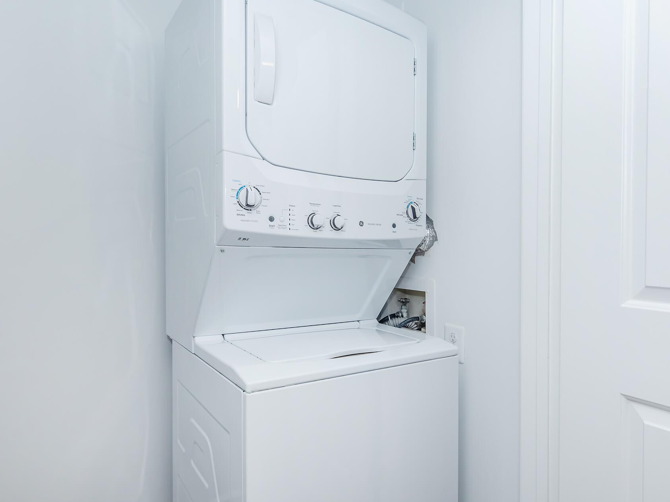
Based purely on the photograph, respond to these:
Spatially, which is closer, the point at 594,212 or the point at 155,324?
the point at 594,212

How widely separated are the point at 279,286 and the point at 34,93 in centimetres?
105

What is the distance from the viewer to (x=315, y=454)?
1.12 metres

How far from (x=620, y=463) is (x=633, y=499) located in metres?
0.08

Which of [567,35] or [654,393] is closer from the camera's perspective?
[654,393]

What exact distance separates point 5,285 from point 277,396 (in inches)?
41.9

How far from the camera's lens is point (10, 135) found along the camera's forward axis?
153 centimetres

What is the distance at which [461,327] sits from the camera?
150 centimetres

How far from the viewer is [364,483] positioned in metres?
1.19

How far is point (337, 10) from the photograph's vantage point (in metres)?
1.34

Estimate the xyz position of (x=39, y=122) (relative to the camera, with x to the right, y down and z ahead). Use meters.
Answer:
(-0.99, -0.43, 1.57)

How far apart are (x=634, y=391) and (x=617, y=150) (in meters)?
0.55

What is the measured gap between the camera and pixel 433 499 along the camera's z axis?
1.33 m

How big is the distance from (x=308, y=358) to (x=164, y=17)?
1.45 meters

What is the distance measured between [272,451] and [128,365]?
918mm

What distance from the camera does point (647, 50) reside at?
0.94m

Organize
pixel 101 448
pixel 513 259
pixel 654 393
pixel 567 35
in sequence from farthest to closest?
1. pixel 101 448
2. pixel 513 259
3. pixel 567 35
4. pixel 654 393

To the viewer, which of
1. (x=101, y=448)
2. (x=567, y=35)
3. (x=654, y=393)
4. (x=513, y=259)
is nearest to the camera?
(x=654, y=393)

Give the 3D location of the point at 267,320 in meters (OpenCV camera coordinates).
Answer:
(-0.22, 0.23, 1.48)

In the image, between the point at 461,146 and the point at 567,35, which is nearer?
the point at 567,35

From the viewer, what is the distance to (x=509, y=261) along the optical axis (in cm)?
133

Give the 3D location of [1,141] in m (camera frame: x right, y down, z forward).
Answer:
(-1.07, -0.35, 1.52)

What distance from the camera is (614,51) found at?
1.00 metres
